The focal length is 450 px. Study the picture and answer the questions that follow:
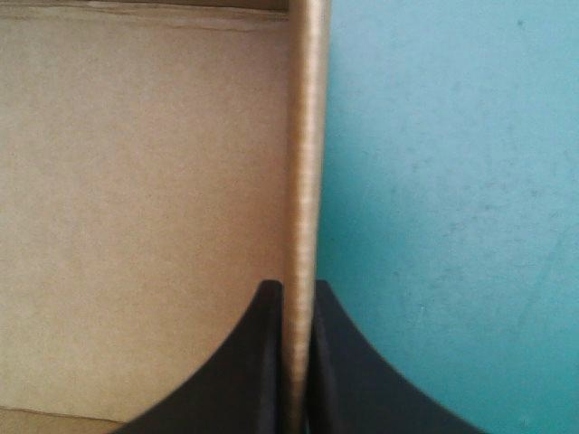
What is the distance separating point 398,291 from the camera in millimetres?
198

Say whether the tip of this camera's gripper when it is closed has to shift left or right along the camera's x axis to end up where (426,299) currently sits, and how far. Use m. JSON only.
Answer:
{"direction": "right", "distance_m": 0.059}

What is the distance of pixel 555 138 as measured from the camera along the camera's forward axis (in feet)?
0.61

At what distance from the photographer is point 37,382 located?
20.6cm

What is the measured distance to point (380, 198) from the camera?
0.20 metres

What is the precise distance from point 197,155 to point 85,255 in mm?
67

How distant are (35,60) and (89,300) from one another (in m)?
0.10

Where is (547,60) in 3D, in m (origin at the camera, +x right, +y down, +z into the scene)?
(0.105, -0.055, 0.184)

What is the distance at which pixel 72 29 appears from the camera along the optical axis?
0.18m

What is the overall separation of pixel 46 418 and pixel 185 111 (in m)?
0.15

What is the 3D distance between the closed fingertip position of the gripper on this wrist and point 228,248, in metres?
0.07

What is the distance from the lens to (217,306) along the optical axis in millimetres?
192

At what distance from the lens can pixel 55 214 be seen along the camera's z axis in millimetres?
194

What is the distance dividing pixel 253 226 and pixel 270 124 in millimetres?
43

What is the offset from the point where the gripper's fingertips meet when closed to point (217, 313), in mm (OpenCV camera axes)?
(-32, 18, 70)

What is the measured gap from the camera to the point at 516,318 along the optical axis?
0.19 meters

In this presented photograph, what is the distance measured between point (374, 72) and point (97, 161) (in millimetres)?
123

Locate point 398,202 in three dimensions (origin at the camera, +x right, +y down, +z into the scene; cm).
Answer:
(4.8, 0.3, 19.4)

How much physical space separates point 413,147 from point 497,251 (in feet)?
0.19

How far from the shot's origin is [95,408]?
0.20 meters

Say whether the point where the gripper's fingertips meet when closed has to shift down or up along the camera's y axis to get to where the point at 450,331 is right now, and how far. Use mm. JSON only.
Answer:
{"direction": "down", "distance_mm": 27}

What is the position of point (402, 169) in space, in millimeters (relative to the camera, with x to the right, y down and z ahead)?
(49, -11, 193)
